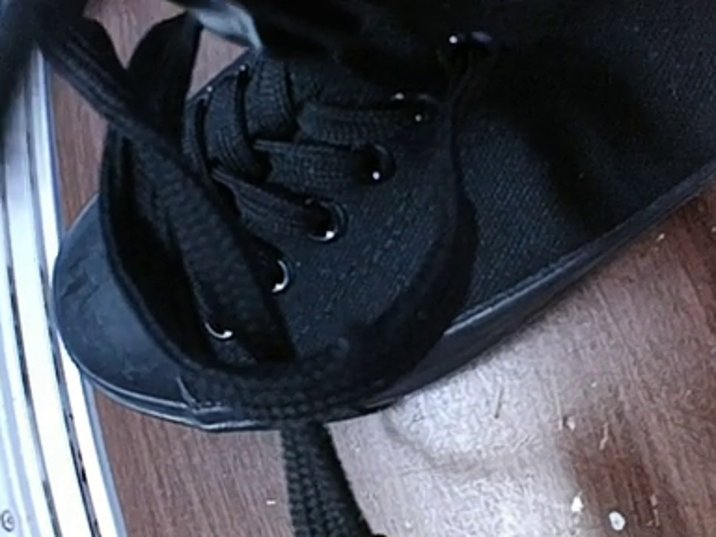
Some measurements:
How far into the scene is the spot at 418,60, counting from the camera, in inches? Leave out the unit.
3.5
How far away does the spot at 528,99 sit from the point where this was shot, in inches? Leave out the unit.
3.8
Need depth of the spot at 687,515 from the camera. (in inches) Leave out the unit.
4.5
